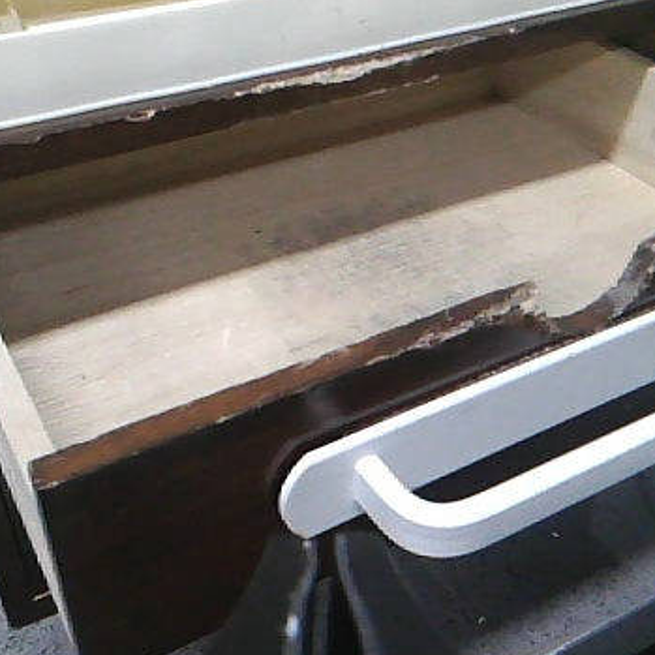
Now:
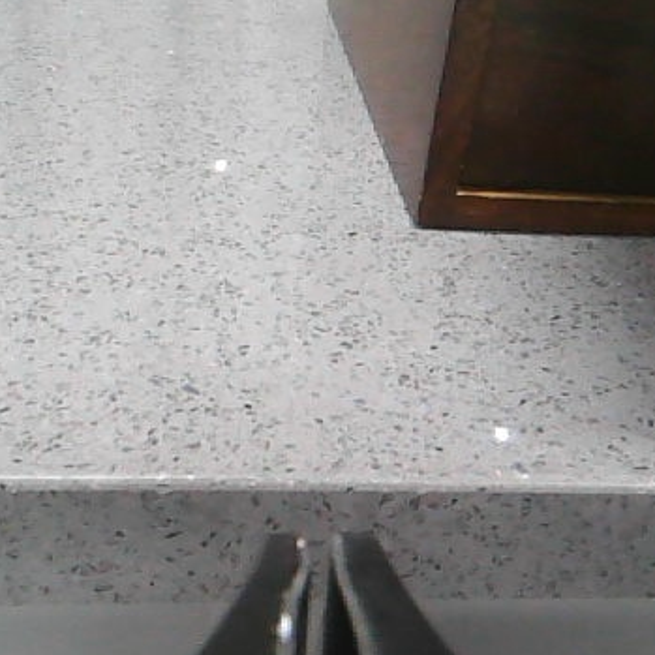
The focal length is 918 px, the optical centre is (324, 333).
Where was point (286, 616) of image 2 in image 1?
on the gripper
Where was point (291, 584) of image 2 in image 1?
on the gripper
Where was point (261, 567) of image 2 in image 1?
on the gripper
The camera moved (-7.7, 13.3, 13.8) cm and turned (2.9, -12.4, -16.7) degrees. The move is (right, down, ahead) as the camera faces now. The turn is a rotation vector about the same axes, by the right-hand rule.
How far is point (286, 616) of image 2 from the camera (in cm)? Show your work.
Same point in image 1: it moves with the camera, so can't triangulate
Estimated depth ~ 8.7 cm
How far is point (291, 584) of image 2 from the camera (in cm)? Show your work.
Same point in image 1: it moves with the camera, so can't triangulate
Estimated depth ~ 9.4 cm
